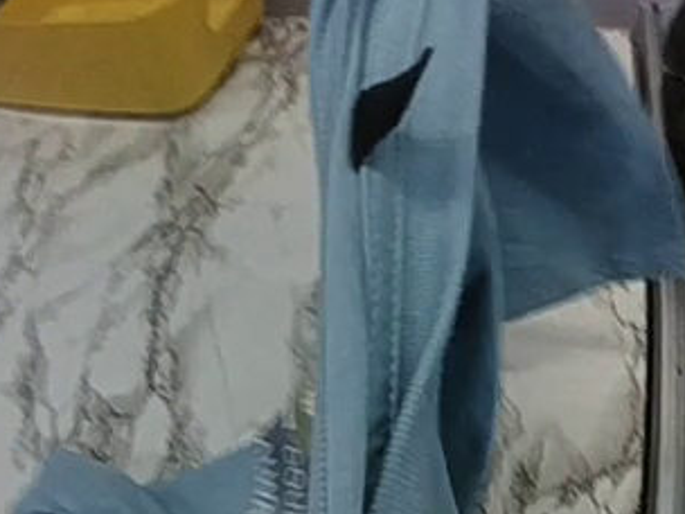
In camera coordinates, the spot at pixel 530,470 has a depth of 41 centimetres.
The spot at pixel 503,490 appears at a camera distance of 40 centimetres.
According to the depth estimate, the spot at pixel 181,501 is 41 centimetres from the camera.
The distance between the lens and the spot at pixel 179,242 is 55 centimetres.
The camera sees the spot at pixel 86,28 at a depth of 57 centimetres.
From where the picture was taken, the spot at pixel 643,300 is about 46 centimetres away.
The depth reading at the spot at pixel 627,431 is 41 centimetres.
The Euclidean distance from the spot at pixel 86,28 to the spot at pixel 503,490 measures 46 centimetres.
